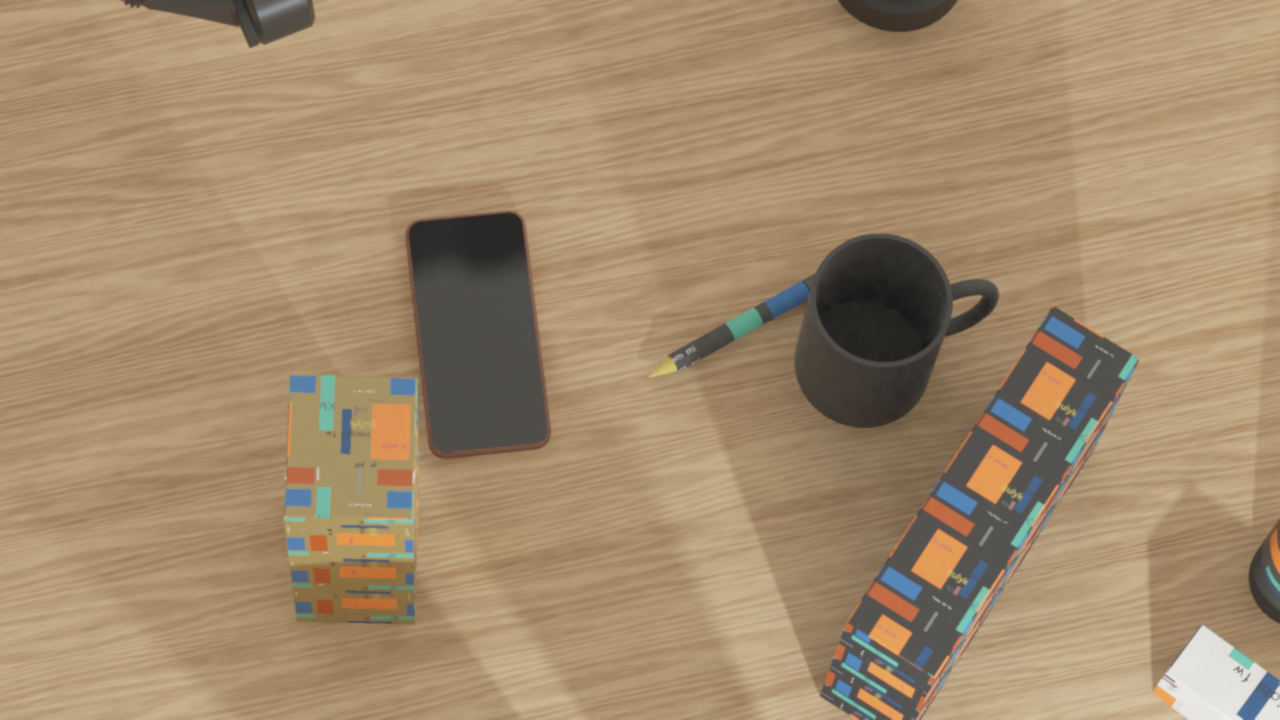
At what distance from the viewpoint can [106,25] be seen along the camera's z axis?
2449mm

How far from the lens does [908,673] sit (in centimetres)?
219.0

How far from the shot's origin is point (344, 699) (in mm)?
2316

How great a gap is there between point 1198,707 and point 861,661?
0.220m

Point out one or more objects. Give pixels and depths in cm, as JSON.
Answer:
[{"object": "mug", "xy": [879, 323], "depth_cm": 240.5}]

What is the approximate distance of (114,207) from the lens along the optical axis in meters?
2.410

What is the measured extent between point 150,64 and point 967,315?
52.3cm

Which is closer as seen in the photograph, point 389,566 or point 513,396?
point 389,566

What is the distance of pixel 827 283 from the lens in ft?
7.706

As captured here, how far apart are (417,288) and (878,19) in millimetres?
333

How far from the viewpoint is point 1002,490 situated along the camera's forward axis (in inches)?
86.85

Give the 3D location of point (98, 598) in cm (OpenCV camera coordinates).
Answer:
(-31.6, 13.9, 232.9)

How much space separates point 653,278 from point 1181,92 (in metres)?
0.352

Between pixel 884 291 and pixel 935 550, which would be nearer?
pixel 935 550

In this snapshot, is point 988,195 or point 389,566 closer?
point 389,566

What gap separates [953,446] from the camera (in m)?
2.386

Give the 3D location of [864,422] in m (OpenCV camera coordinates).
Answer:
(0.134, 0.037, 2.377)

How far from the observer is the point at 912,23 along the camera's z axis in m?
2.459
